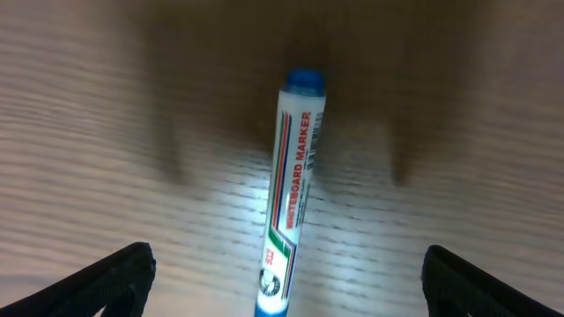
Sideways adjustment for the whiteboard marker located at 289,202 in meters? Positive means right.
0.003

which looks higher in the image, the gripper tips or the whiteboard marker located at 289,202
the whiteboard marker located at 289,202

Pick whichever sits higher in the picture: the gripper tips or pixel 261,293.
the gripper tips

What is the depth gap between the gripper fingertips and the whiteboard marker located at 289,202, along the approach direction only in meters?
0.019

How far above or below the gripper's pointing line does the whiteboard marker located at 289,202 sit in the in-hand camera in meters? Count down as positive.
-0.010

